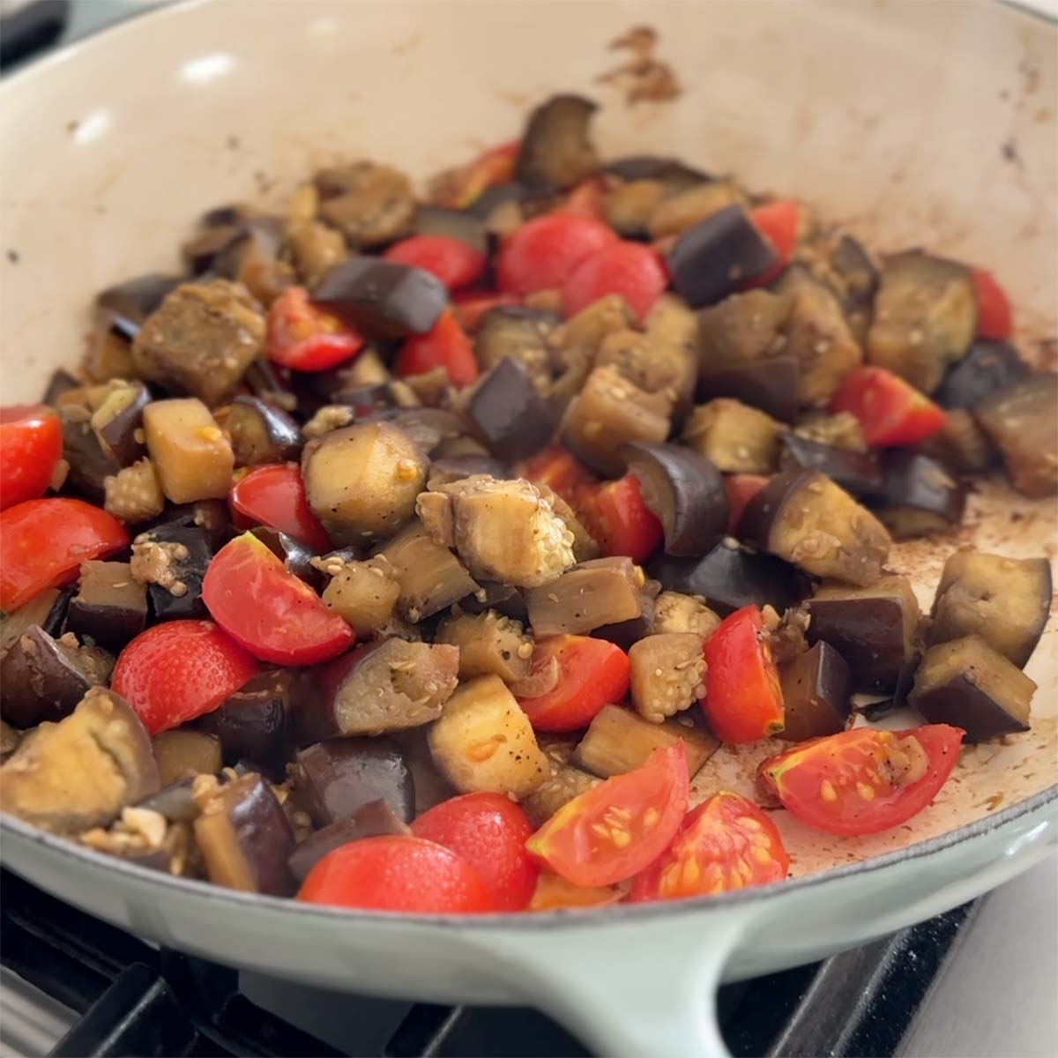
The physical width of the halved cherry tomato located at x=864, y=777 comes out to 0.7 in.
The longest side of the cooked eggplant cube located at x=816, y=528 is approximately 1.1 in.
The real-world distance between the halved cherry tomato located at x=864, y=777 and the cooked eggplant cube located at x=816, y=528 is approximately 2.3 in.
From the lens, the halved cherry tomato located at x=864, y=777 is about 12.3 in away.
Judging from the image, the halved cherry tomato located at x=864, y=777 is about 1.3 in long.
